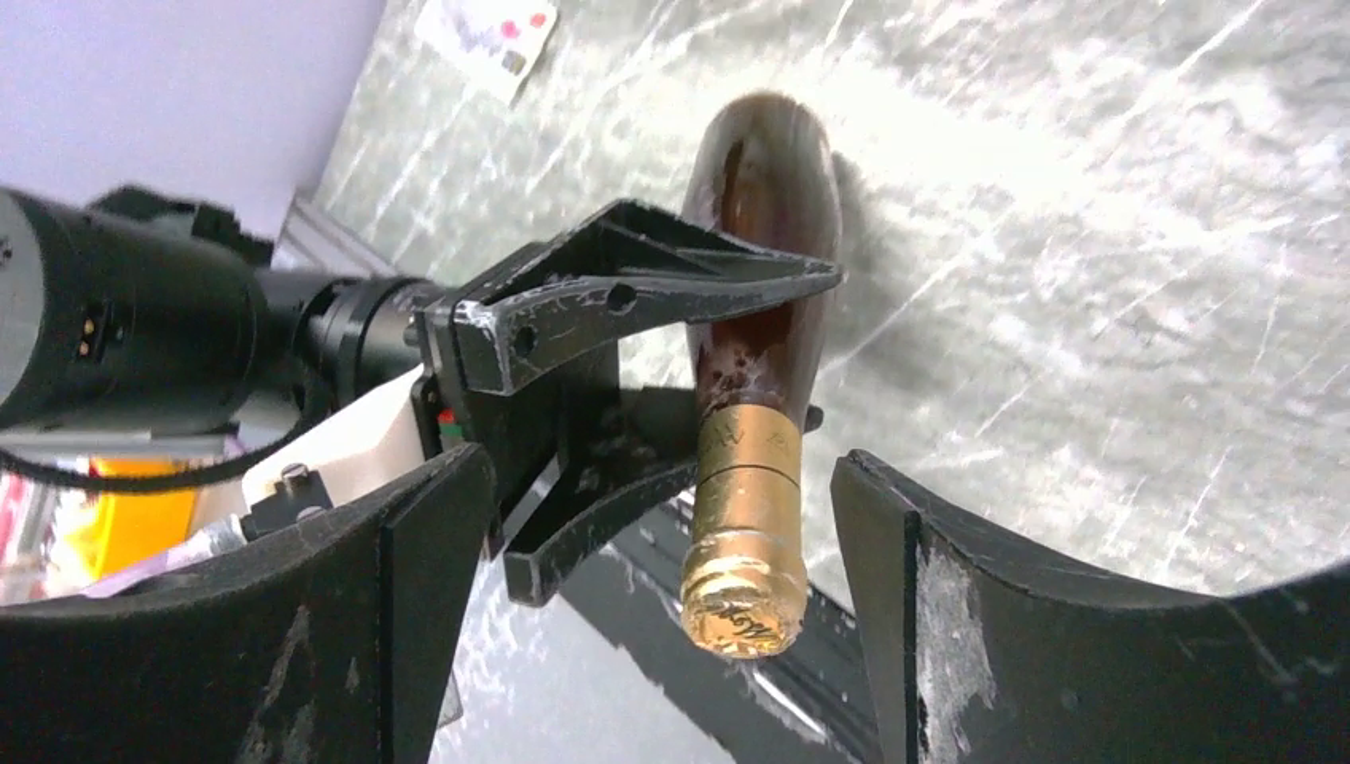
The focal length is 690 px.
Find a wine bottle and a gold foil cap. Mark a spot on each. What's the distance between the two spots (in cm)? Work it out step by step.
Wine bottle: at (761, 194), depth ≈ 27.2 cm
Gold foil cap: at (742, 592), depth ≈ 15.7 cm
Difference in the image plane ≈ 12.2 cm
Depth difference = 27.2 - 15.7 = 11.5 cm
Straight-line distance = √(difference in the image plane² + depth difference²) = √(12.2² + 11.5²) = 16.8 cm
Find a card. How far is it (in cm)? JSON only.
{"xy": [489, 35], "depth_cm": 59.2}
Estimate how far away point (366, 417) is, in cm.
16.7
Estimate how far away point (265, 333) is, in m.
0.203
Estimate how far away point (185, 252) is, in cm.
18.4
